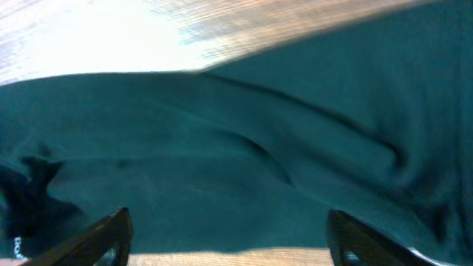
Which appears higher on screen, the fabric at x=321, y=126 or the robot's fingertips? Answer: the fabric at x=321, y=126
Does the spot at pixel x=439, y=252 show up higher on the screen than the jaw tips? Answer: no
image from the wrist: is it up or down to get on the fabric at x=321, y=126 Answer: up
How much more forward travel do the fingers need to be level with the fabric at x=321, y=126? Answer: 68 millimetres
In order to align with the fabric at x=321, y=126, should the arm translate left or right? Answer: right
